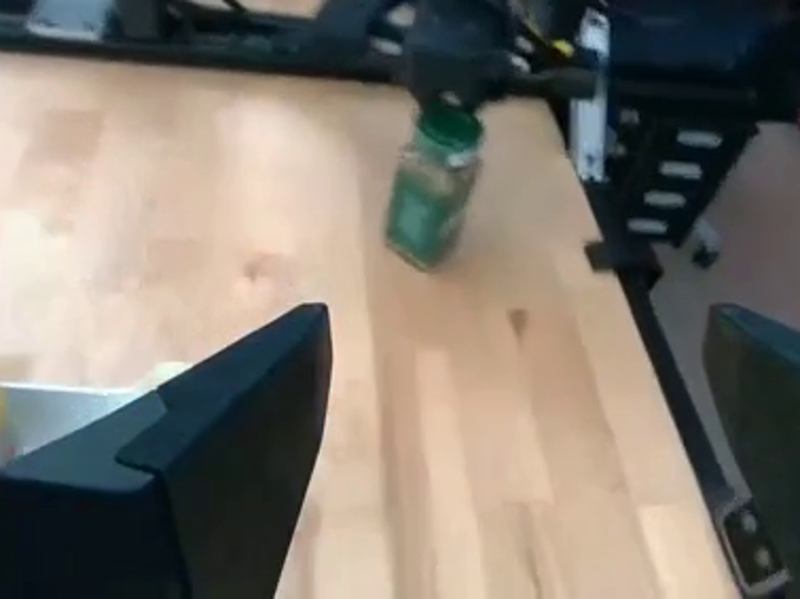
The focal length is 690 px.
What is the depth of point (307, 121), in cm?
56.1
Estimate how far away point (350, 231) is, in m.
0.485
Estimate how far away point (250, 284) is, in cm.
43.5
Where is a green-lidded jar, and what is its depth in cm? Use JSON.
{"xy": [439, 157], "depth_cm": 43.7}
